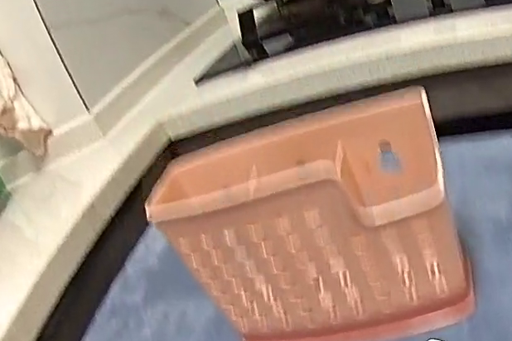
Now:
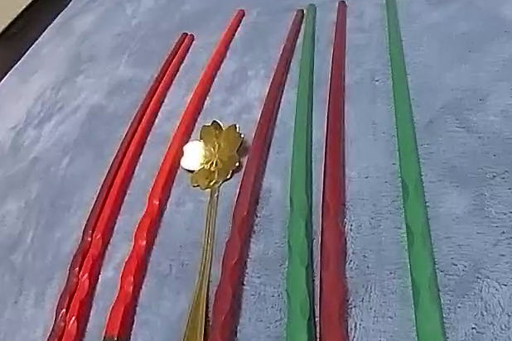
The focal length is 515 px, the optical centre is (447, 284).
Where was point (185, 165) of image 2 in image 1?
out of view
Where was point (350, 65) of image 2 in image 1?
out of view
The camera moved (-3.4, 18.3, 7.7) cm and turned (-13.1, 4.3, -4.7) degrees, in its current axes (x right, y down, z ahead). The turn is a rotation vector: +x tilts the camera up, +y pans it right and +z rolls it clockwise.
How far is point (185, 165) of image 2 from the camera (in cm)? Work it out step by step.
Match in image 1: out of view, so can't triangulate
Estimated depth ≈ 17.1 cm
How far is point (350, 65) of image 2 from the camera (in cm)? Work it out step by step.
Match in image 1: out of view, so can't triangulate
Estimated depth ≈ 20.4 cm
